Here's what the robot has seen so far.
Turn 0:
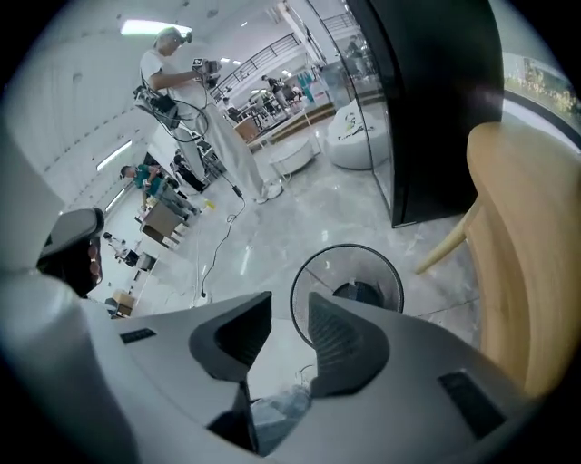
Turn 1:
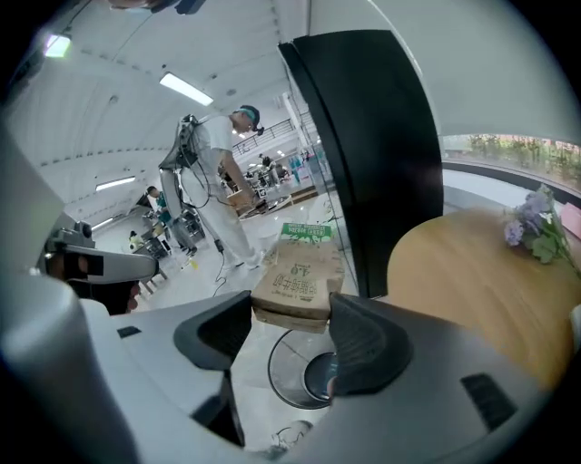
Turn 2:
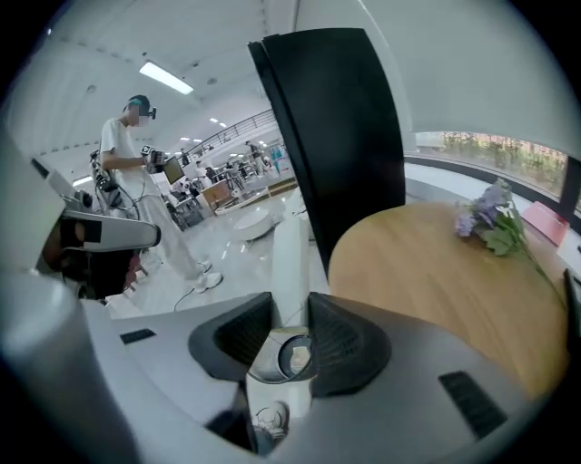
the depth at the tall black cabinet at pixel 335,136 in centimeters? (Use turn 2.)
about 34.7 centimeters
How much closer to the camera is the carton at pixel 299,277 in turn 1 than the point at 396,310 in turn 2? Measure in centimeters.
3.5 centimeters
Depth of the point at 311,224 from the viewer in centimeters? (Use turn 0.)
about 75.4 centimeters
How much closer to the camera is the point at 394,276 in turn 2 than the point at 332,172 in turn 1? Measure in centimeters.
18.1 centimeters
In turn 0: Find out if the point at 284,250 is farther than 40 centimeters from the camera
yes
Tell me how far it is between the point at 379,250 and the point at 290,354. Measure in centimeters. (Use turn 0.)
about 53.2 centimeters
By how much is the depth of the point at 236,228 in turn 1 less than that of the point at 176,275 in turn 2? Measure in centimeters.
25.8 centimeters
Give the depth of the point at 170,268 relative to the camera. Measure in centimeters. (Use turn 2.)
about 154.6 centimeters
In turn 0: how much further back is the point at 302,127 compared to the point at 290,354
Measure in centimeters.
about 192.0 centimeters
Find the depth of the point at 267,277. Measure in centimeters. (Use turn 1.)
about 10.0 centimeters
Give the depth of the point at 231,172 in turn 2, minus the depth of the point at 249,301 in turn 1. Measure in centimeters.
355.7 centimeters
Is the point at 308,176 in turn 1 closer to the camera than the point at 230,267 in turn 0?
no
